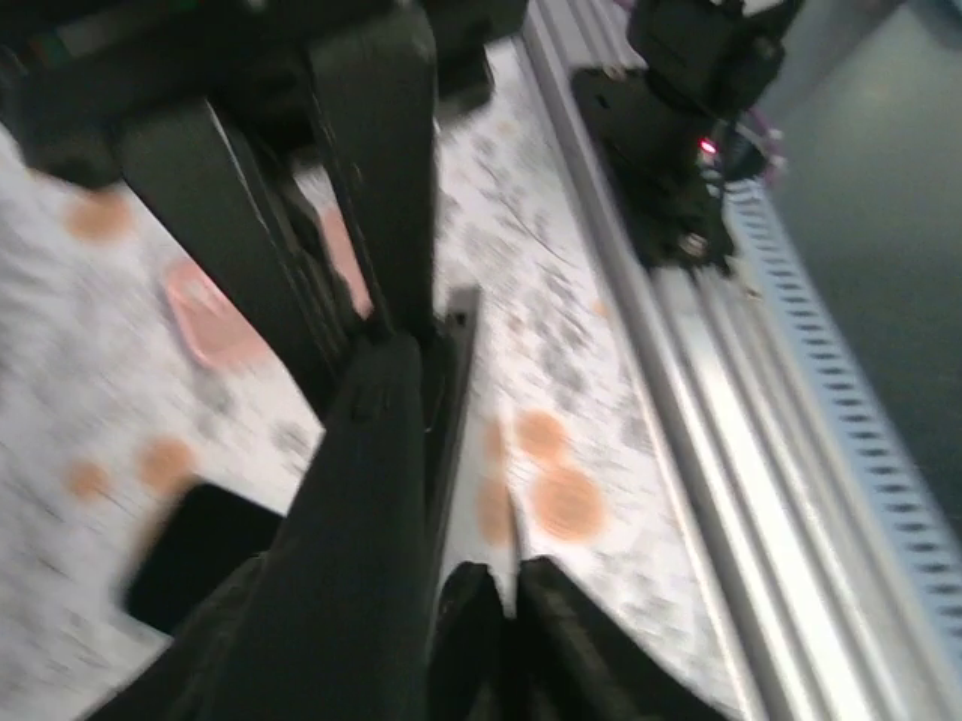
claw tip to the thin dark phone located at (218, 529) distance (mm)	237
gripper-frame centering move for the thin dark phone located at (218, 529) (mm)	left 85; down 135
